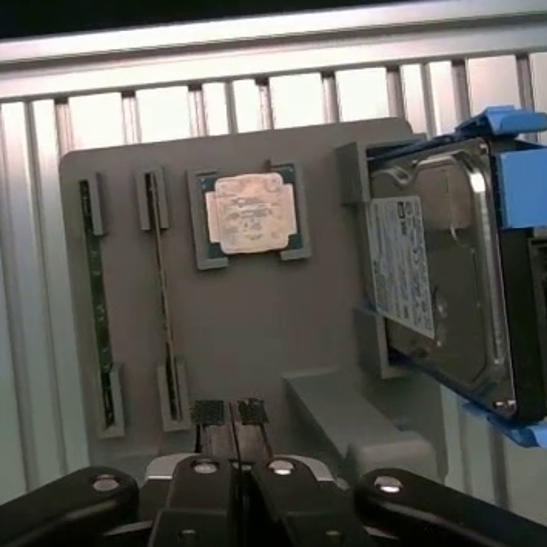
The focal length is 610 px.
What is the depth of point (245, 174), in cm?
35.0
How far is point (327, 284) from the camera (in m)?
0.351
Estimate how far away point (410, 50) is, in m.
0.363
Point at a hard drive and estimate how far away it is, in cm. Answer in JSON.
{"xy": [464, 276], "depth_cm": 22.5}
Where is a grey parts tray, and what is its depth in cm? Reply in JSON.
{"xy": [262, 319], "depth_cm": 35.0}
